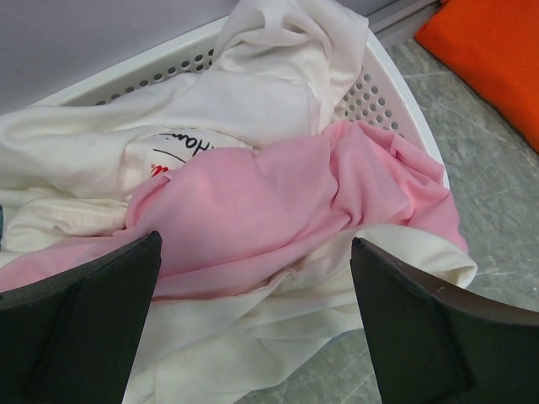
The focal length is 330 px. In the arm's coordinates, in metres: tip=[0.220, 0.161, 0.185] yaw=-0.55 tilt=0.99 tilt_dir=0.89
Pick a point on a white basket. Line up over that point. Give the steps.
White basket: pixel (381, 100)
Where the gripper would land: (248, 241)
Error right in the picture ≈ 0.123 m
Error up in the picture ≈ 0.120 m
Picture right, in the arm's axes = (cos(yaw), sin(yaw)) = (cos(-0.55), sin(-0.55)) = (0.853, -0.523)
Picture up, in the arm's axes = (-sin(yaw), cos(yaw)) = (0.523, 0.853)
Move = error right × picture right + error up × picture up = 0.123 × (0.853, -0.523) + 0.120 × (0.523, 0.853) = (0.168, 0.038) m
Target = tip + move = (0.220, 0.161) + (0.168, 0.038) = (0.388, 0.199) m
Length of the move = √(0.168² + 0.038²) = 0.172 m
Lined up already (within 0.02 m)? 0.172 ≥ 0.02, so no
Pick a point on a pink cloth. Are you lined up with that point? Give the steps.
Pink cloth: pixel (238, 214)
Where the gripper would land: (248, 241)
Error right in the picture ≈ -0.005 m
Error up in the picture ≈ 0.014 m
Picture right, in the arm's axes = (cos(yaw), sin(yaw)) = (cos(-0.55), sin(-0.55)) = (0.853, -0.523)
Picture up, in the arm's axes = (-sin(yaw), cos(yaw)) = (0.523, 0.853)
Move = error right × picture right + error up × picture up = -0.005 × (0.853, -0.523) + 0.014 × (0.523, 0.853) = (0.003, 0.015) m
Target = tip + move = (0.220, 0.161) + (0.003, 0.015) = (0.223, 0.176) m
Length of the move = √(0.003² + 0.015²) = 0.015 m
Lined up (within 0.02 m)? 0.015 < 0.02, so yes
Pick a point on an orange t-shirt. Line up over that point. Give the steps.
Orange t-shirt: pixel (485, 39)
Where the gripper would land: (248, 241)
Error right in the picture ≈ 0.261 m
Error up in the picture ≈ 0.211 m
Picture right, in the arm's axes = (cos(yaw), sin(yaw)) = (cos(-0.55), sin(-0.55)) = (0.853, -0.523)
Picture up, in the arm's axes = (-sin(yaw), cos(yaw)) = (0.523, 0.853)
Move = error right × picture right + error up × picture up = 0.261 × (0.853, -0.523) + 0.211 × (0.523, 0.853) = (0.333, 0.043) m
Target = tip + move = (0.220, 0.161) + (0.333, 0.043) = (0.553, 0.204) m
Length of the move = √(0.333² + 0.043²) = 0.336 m
Lined up already (within 0.02 m)? 0.336 ≥ 0.02, so no
